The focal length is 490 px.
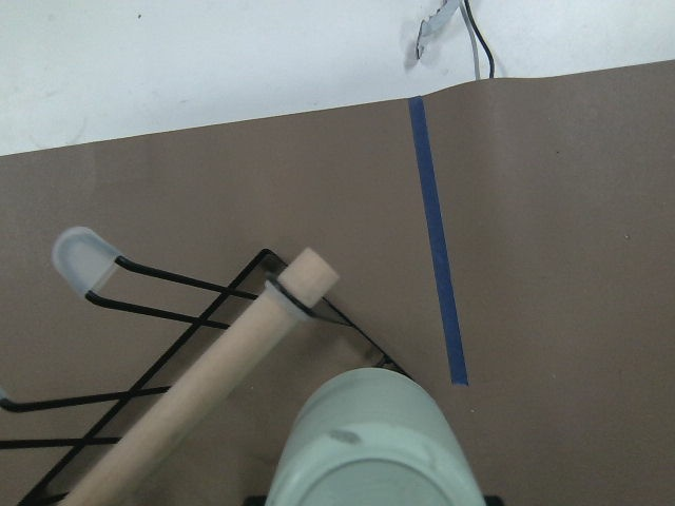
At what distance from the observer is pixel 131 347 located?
1.085 feet

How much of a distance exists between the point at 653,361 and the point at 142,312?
1.095 ft

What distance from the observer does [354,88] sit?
478mm

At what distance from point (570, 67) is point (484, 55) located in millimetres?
80

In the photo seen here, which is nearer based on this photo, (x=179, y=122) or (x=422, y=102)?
(x=422, y=102)

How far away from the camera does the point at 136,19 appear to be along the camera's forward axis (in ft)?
1.65

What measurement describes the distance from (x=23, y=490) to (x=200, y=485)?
0.12m

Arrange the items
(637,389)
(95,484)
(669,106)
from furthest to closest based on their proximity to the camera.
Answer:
1. (669,106)
2. (637,389)
3. (95,484)

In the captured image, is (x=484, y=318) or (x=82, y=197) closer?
(x=484, y=318)

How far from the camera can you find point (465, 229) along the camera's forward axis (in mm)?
330

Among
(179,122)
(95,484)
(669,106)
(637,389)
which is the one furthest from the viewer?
(179,122)

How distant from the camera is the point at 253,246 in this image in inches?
13.35

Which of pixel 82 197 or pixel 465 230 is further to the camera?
pixel 82 197

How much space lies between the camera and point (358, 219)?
33.7 centimetres

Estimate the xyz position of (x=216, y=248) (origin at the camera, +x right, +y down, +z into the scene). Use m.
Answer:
(-0.084, -0.005, 0.341)

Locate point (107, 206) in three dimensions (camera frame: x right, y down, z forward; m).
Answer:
(-0.165, -0.036, 0.351)

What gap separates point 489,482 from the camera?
0.995ft

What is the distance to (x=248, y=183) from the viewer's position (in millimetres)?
346

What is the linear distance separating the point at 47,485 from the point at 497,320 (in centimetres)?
31.1

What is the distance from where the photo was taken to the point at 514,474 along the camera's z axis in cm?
30.3

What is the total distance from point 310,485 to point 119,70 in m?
0.49

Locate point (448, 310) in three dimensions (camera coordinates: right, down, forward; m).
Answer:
(0.073, 0.036, 0.323)

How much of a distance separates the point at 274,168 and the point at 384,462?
25.5cm
